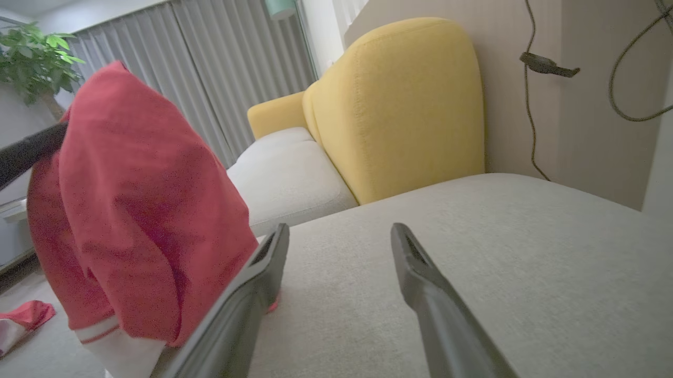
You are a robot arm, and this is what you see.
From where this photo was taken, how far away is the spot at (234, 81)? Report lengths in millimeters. 3364 mm.
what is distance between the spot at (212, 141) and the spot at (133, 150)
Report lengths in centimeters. 376.9 cm.
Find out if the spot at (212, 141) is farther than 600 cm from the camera No.
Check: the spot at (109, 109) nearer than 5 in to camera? No.
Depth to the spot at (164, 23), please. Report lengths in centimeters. 301.7 cm.
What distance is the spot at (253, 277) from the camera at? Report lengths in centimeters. 8.0 cm.
